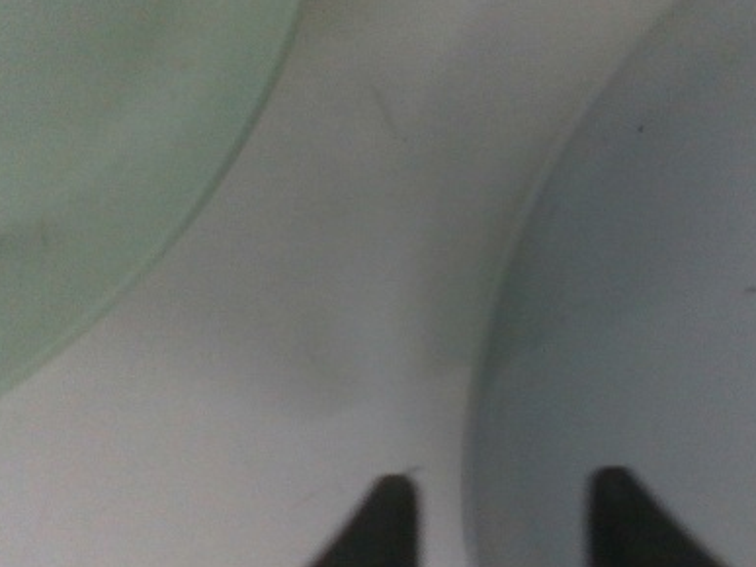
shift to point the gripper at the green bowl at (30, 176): left by 3 inches; up by 2 inches
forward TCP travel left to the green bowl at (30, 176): 1 inch
